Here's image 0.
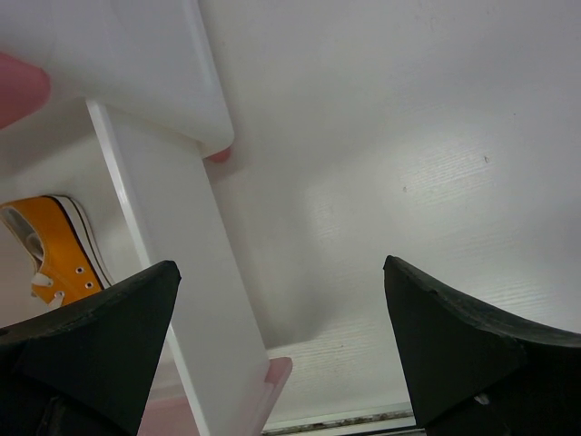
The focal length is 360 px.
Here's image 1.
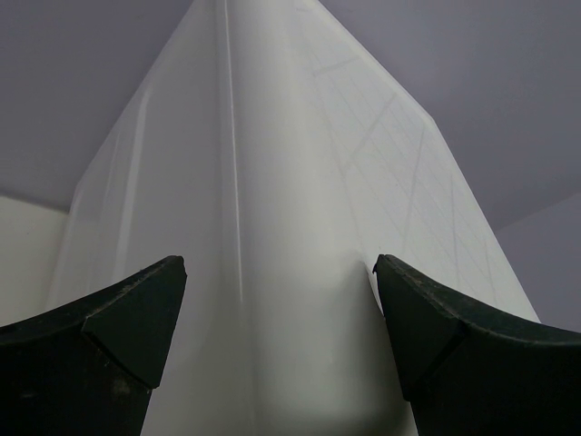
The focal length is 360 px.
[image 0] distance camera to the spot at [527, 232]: 15.0 inches
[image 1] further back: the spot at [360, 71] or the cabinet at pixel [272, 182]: the spot at [360, 71]
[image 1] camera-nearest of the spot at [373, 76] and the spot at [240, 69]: the spot at [240, 69]
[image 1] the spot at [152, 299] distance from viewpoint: 4.6 inches
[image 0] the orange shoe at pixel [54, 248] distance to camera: 15.4 inches
